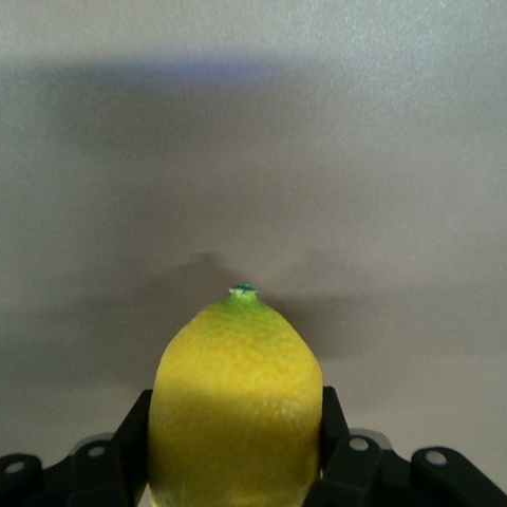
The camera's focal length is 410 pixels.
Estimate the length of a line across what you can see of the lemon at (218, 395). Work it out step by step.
Real size ≈ 5.4 cm
Edge pixels: (152, 395), (321, 395)
Apparent size = 321 - 152 = 169 px
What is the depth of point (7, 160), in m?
0.16
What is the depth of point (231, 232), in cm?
17.5
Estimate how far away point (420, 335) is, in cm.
19.6
